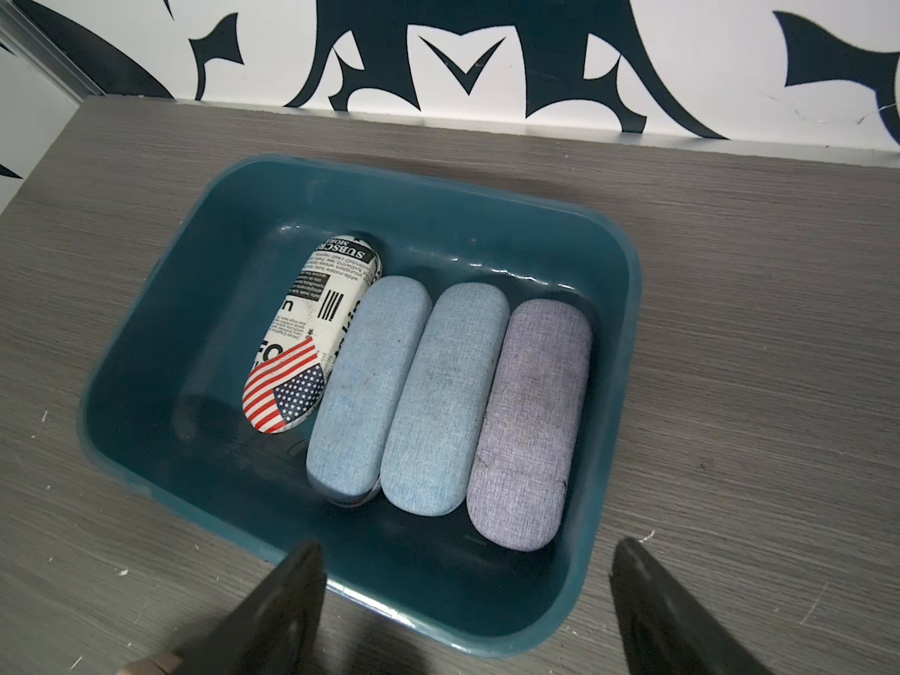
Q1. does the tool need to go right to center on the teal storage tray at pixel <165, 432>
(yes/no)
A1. No.

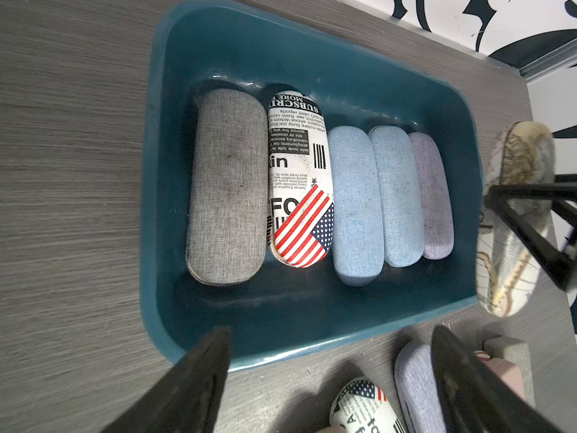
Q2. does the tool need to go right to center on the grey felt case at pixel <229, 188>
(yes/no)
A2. No.

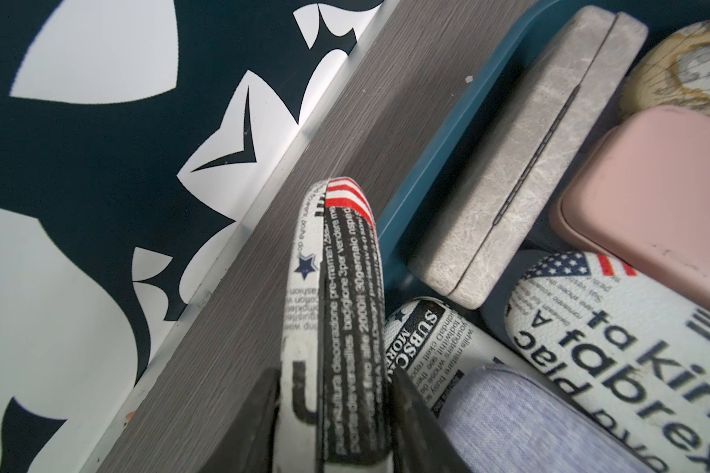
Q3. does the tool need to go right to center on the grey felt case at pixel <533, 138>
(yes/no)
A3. Yes.

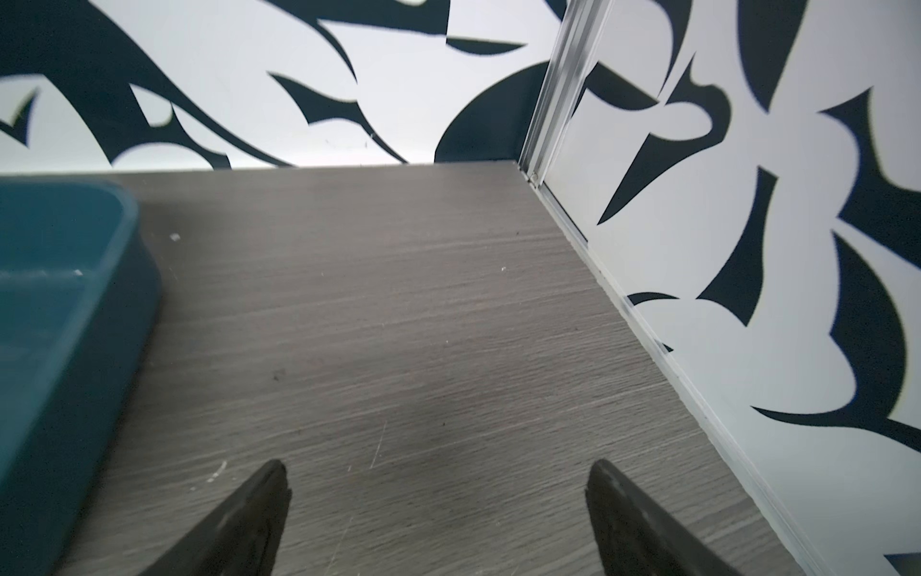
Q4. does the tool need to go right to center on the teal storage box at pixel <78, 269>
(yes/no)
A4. No.

